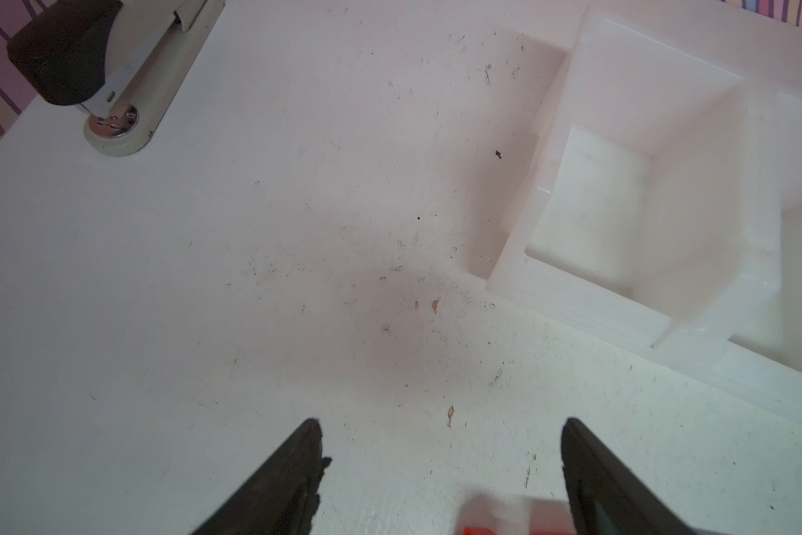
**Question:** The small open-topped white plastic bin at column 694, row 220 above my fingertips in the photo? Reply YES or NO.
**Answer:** YES

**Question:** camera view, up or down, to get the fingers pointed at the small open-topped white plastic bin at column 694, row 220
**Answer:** Up

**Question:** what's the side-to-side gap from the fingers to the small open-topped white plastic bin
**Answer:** Right: 16.5cm

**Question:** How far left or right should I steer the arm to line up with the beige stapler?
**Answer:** Left: 19.8cm

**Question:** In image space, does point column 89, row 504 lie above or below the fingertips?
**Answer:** Below

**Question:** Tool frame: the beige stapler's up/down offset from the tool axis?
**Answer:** Up: 10.7cm

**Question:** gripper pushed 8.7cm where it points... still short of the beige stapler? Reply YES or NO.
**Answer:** YES

